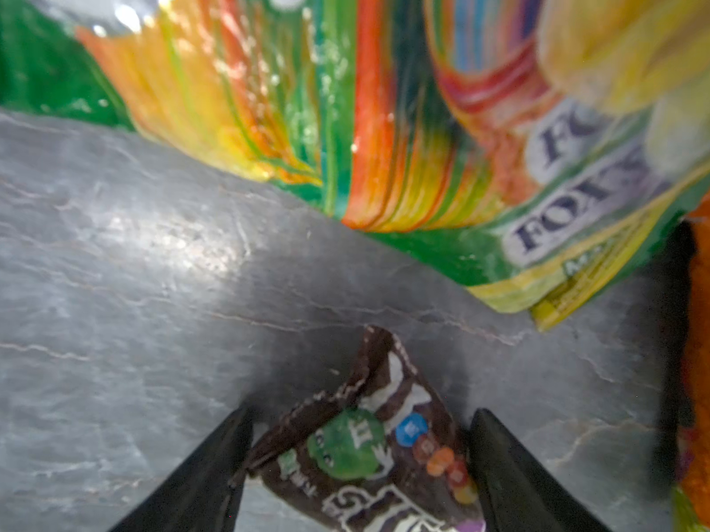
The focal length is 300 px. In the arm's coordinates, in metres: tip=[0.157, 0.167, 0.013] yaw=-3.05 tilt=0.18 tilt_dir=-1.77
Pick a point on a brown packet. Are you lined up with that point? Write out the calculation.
Brown packet: at (362, 457)
Where the gripper would land: (356, 426)
Gap right in the picture ≈ 0.001 m
Gap up in the picture ≈ 0.004 m
Picture right, in the arm's axes = (cos(yaw), sin(yaw)) = (cos(-3.05), sin(-3.05)) = (-0.996, -0.091)
Picture up, in the arm's axes = (-sin(yaw), cos(yaw)) = (0.091, -0.996)
Move = gap right * picture right + gap up * picture up = 0.001 * (-0.996, -0.091) + 0.004 * (0.091, -0.996) = (-0.001, -0.004) m
Target = tip + move = (0.157, 0.167) + (-0.001, -0.004) = (0.156, 0.163) m
Distance to move = sqrt((-0.001)^2 + (-0.004)^2) = 0.004 m
Lined up (within 0.02 m)? 0.004 < 0.02, so yes
